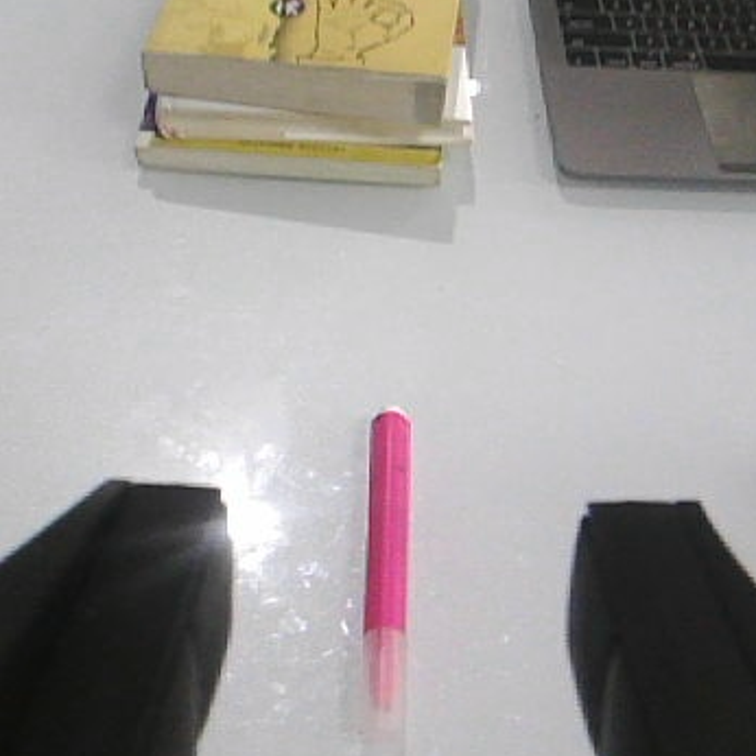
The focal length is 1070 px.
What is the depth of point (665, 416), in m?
0.467
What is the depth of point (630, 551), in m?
0.103
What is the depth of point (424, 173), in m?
0.540
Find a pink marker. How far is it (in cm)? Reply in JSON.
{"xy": [390, 433], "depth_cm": 43.0}
